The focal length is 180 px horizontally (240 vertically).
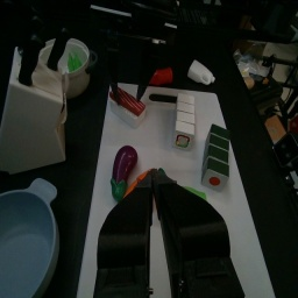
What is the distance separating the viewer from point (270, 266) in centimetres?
29.3

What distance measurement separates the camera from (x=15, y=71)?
0.757 ft

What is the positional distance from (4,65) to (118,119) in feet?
1.068

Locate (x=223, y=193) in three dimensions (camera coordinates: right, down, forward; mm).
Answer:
(141, 62, 346)

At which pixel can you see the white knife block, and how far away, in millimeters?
(34, 111), 249 millimeters

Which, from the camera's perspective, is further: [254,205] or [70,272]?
[254,205]

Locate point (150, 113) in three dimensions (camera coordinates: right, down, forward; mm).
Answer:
(2, -65, 428)

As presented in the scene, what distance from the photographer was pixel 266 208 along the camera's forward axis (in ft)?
1.127

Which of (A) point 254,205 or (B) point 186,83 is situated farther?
(B) point 186,83

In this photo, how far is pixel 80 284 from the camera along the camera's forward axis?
25.0cm

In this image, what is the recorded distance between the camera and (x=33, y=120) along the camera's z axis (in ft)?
0.843

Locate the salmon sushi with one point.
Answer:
[128, 101]

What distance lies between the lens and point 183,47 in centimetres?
60.8

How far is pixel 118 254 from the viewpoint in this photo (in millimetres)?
70

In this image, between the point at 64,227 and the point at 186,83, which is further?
the point at 186,83

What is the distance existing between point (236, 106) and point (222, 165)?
224 mm

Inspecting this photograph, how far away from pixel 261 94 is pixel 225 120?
648mm

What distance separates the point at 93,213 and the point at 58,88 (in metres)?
0.157

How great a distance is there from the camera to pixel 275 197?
0.357 metres
